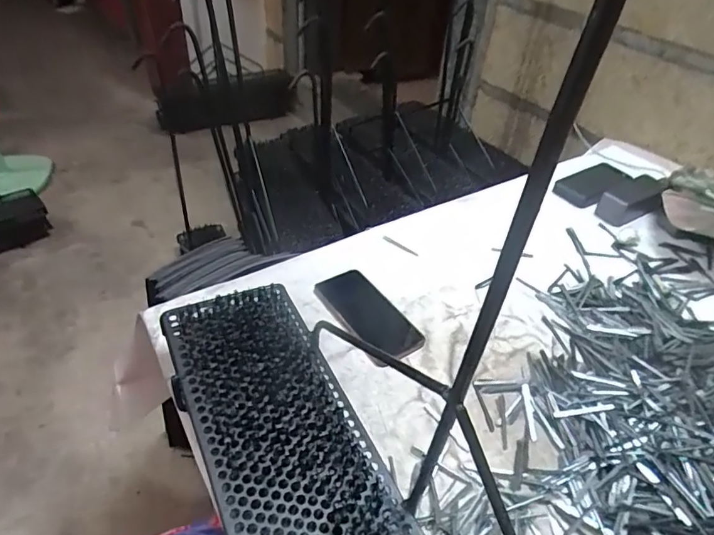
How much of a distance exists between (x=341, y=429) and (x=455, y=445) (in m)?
0.147

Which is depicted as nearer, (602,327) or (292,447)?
(292,447)

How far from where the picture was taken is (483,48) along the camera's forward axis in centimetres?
153.1

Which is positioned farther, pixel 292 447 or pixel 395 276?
pixel 395 276

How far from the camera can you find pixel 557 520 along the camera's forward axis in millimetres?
483

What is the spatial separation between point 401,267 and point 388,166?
2.311 ft

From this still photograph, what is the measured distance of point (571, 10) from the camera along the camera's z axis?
1.141 metres

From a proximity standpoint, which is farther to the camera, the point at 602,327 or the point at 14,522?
the point at 14,522

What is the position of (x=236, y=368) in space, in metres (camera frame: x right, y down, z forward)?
(-0.121, 0.102, 0.498)

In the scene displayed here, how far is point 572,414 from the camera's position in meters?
0.572

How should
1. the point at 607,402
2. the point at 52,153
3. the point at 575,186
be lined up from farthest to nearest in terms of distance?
1. the point at 52,153
2. the point at 575,186
3. the point at 607,402

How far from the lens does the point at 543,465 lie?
526mm

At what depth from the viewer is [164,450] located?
1132mm

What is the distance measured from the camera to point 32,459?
3.681 feet

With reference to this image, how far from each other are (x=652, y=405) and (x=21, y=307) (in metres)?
1.596

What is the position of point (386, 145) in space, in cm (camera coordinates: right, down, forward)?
(8.5, -34.9, 142.3)

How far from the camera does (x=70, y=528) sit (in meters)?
1.026

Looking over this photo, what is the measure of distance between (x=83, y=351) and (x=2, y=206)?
595mm

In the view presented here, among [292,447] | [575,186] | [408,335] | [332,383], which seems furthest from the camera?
[575,186]

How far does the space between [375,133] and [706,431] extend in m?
1.075

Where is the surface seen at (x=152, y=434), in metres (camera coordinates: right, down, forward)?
(-0.476, 0.389, 1.154)

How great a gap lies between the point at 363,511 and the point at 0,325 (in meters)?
1.415

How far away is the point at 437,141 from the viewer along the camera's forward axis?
1.416 metres
